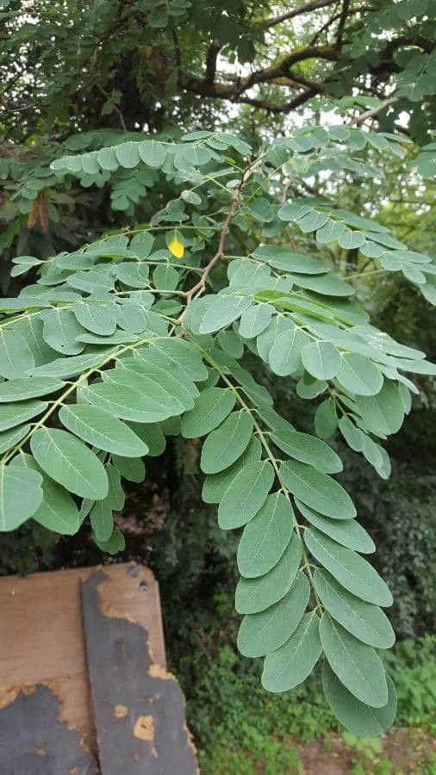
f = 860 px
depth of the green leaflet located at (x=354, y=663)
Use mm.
approximately 374 mm

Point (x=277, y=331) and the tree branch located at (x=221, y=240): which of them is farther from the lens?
the tree branch located at (x=221, y=240)

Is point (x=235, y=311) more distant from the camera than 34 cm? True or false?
true

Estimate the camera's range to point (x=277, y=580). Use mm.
approximately 391 mm

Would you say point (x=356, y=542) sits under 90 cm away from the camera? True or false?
true

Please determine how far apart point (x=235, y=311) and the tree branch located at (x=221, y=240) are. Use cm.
approximately 12.8 cm

